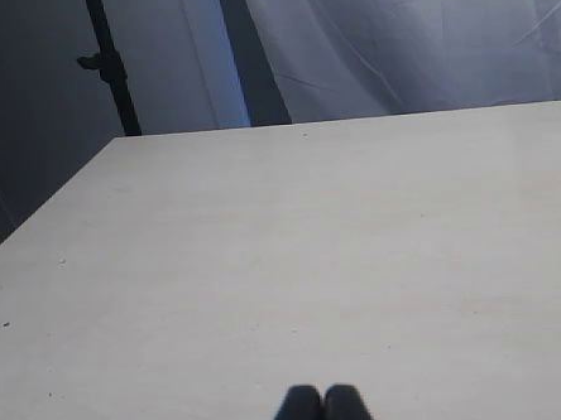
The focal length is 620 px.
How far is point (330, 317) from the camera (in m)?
0.41
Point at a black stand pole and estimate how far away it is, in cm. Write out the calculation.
Location: (108, 61)
Endpoints: (88, 69), (120, 59)
Apparent size = sqrt((120 - 88)**2 + (69 - 59)**2) = 34 px
Real size ~ 4.2 cm
Distance = focal length * real size / apparent size = 620 * 4.2 / 34 = 76.6 cm
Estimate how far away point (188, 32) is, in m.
1.06
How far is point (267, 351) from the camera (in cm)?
39.1
